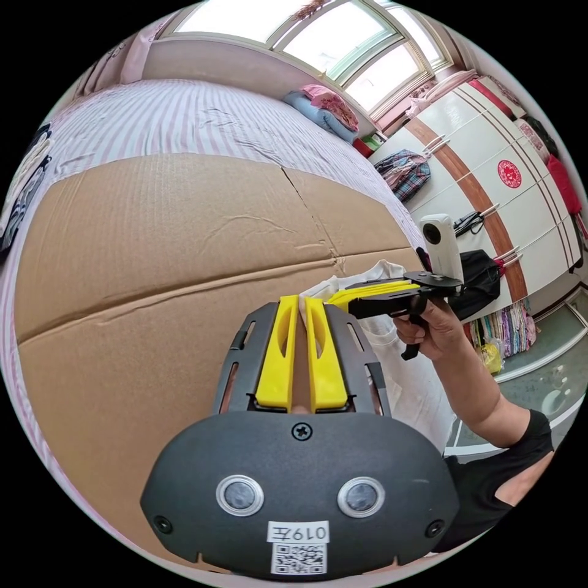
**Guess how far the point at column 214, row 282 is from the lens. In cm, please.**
19.3 cm

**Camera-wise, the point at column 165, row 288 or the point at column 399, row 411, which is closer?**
the point at column 165, row 288

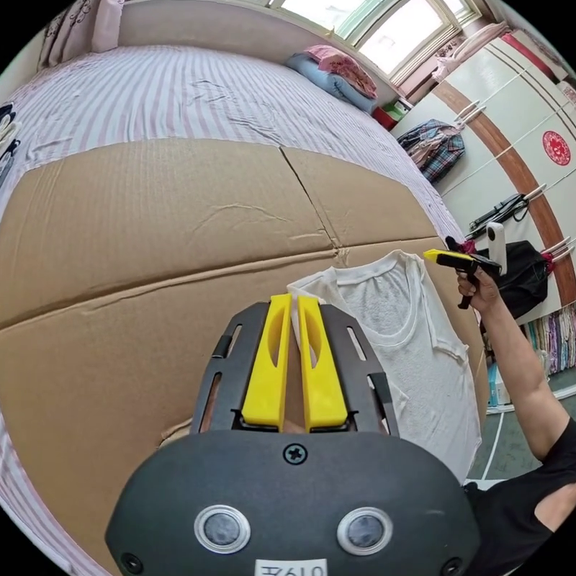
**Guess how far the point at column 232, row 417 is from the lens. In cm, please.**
5.9 cm

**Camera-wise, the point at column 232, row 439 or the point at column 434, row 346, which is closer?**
the point at column 232, row 439

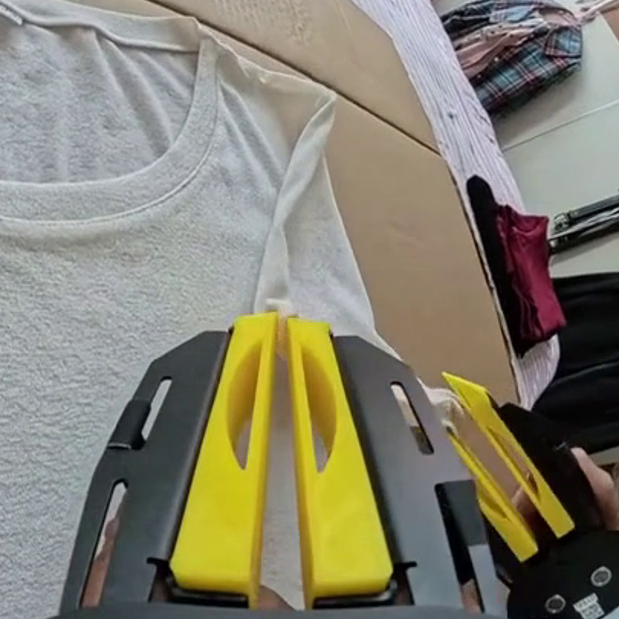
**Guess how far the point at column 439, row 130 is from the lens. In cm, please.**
88.9 cm

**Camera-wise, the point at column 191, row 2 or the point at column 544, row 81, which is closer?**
the point at column 191, row 2

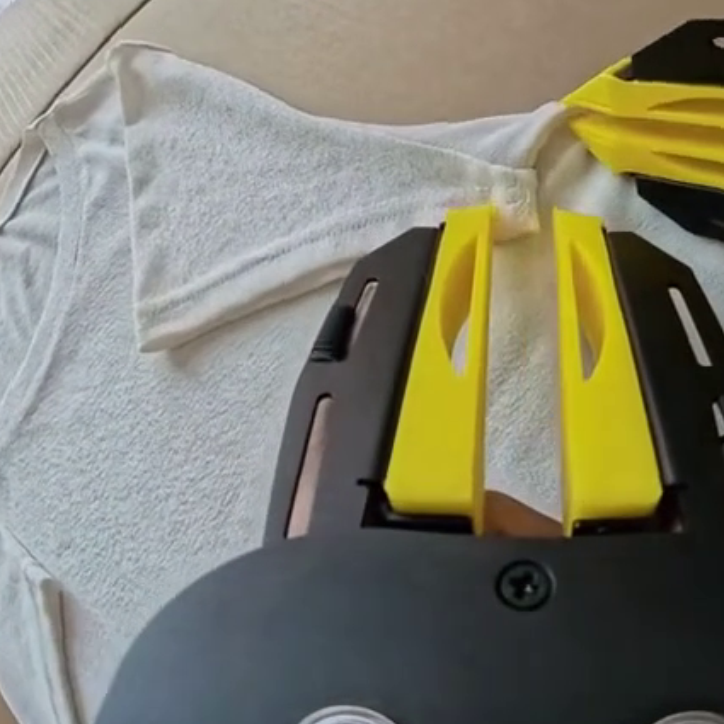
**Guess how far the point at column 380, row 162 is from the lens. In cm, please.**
25.1 cm

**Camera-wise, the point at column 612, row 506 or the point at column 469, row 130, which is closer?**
the point at column 612, row 506

